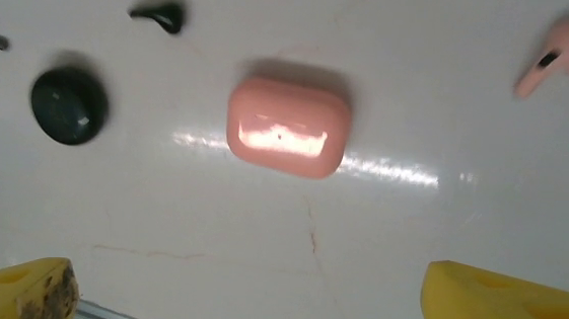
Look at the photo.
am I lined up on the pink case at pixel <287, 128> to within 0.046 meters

Yes.

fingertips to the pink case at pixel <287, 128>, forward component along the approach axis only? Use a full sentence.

To be level with the pink case at pixel <287, 128>, the gripper must still advance 0.099 meters.

